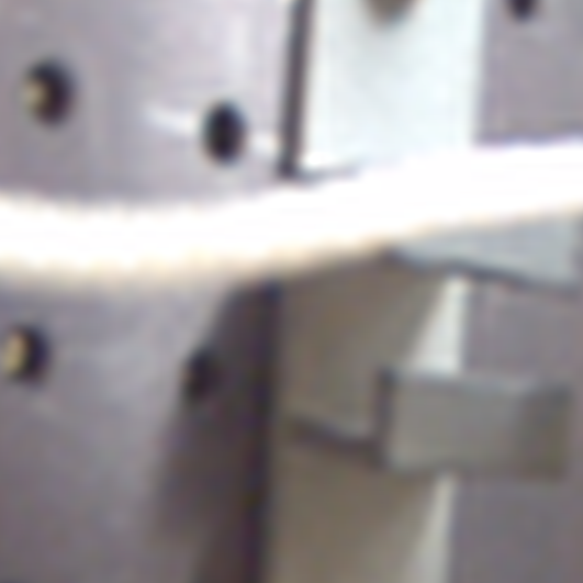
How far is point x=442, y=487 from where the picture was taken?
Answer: 16.9 cm.
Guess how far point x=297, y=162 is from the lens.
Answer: 15.7 cm.
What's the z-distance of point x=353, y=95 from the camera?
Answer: 16.0 cm.
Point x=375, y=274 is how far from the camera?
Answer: 16.1 cm.
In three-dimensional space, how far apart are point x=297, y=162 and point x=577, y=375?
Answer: 5.9 cm.
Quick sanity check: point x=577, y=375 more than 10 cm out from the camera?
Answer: Yes.
